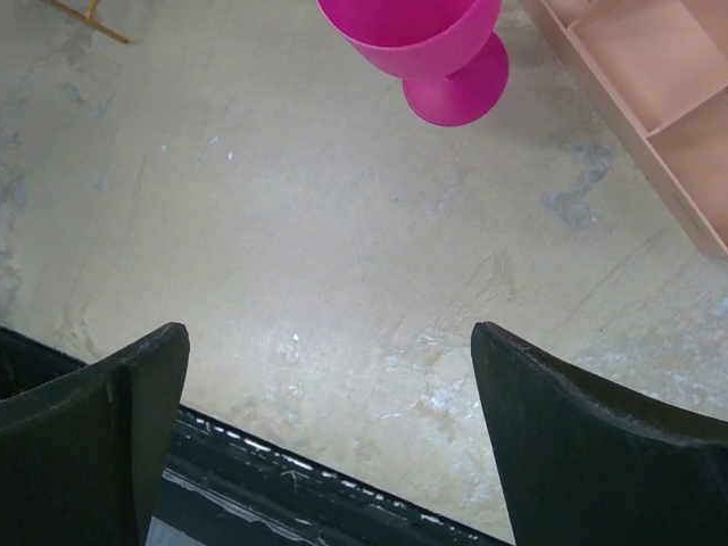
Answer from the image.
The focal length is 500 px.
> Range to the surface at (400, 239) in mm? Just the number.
379
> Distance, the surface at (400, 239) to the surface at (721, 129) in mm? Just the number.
211
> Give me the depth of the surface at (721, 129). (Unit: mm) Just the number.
314
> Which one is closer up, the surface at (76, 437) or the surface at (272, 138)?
surface at (76, 437)
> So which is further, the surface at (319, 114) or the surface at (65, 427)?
surface at (319, 114)
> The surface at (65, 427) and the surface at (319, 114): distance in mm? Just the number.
351
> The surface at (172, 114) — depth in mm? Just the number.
436
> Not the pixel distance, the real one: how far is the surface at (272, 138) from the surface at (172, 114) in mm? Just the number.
105
